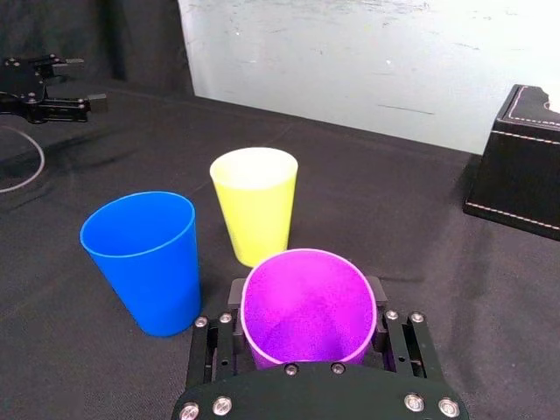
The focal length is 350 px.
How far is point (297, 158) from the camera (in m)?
0.440
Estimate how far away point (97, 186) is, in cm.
39.2
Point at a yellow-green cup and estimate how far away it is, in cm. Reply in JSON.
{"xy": [257, 229], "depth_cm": 24.7}
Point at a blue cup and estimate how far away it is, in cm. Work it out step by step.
Position in the image: (138, 238)
Opposite edges: (119, 199), (199, 312)
Size in pixels = sqrt((199 - 119)**2 + (312 - 199)**2) = 138 px
True size ~ 9.1 cm
Depth = focal length * true size / size in pixels = 350 * 9.1 / 138 = 23.1 cm
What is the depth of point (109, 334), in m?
0.232
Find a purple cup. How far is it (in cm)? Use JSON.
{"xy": [310, 311], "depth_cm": 20.0}
